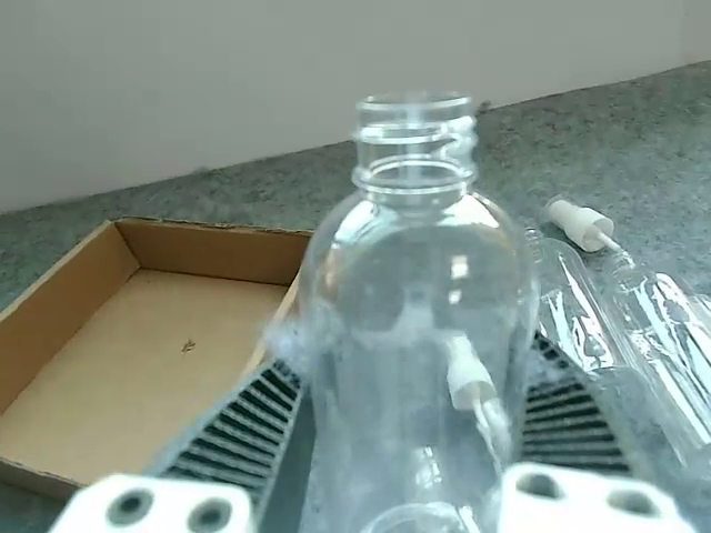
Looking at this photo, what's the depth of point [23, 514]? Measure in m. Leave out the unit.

0.219

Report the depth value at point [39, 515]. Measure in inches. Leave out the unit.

8.6

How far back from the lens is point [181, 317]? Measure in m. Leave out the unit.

0.302

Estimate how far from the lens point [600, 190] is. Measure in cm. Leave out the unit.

35.0

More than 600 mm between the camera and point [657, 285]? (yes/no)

No

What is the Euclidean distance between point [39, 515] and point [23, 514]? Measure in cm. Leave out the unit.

0.8

